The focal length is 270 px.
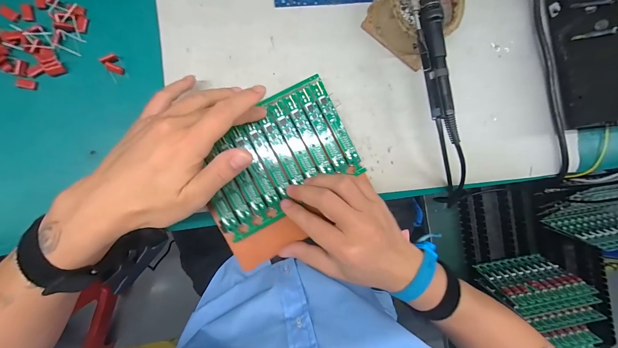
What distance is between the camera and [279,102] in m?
0.295

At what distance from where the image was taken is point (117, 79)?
0.943 feet

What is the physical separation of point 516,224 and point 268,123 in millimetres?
636

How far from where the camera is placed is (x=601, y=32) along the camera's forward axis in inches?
11.41

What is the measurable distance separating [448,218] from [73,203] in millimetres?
645

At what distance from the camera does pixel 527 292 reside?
0.510 m

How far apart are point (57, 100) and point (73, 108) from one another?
0.048ft

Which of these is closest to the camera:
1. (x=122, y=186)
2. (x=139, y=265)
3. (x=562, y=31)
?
(x=122, y=186)

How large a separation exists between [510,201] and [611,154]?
0.251 m

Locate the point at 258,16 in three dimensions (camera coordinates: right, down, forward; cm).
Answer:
(-5.8, -17.7, 30.7)

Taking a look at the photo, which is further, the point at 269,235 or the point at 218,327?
the point at 218,327

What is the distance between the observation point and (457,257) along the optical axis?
62.1 centimetres

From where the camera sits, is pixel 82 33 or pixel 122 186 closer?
pixel 122 186

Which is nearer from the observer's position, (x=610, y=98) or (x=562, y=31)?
(x=610, y=98)

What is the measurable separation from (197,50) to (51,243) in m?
0.221

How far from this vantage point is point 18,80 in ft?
0.895

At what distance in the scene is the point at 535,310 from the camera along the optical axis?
492 millimetres

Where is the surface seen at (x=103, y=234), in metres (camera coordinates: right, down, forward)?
(-0.157, 0.046, 0.207)

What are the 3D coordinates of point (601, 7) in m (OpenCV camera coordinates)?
(0.312, -0.178, 0.290)

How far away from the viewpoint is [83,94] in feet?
0.960

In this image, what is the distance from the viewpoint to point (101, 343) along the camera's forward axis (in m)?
0.872

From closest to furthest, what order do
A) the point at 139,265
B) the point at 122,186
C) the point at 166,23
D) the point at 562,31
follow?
the point at 122,186 → the point at 139,265 → the point at 166,23 → the point at 562,31

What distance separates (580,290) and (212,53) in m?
0.737
